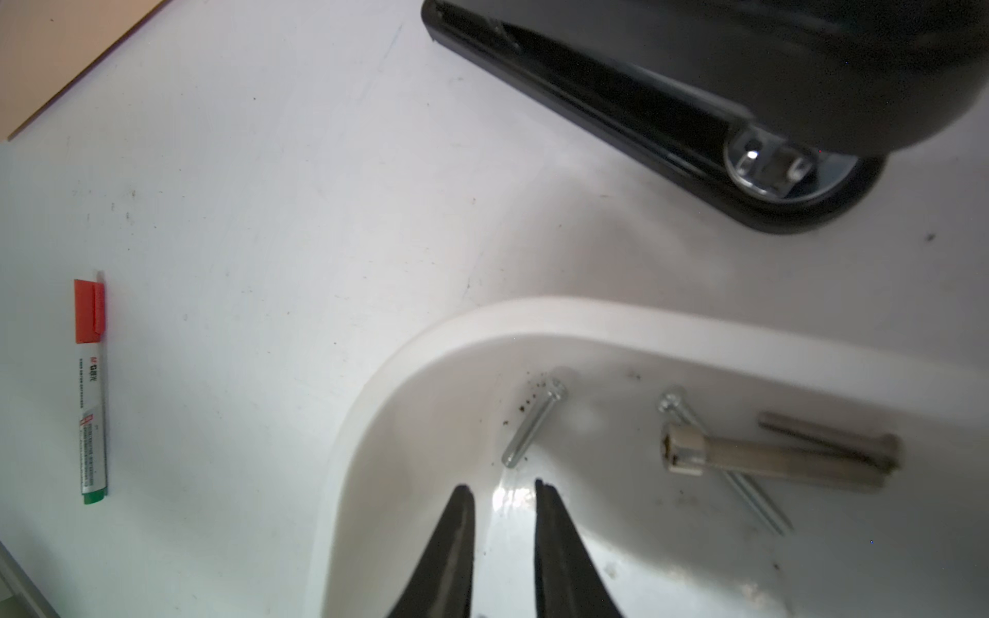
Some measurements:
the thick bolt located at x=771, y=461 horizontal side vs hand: right
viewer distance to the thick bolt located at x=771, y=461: 9cm
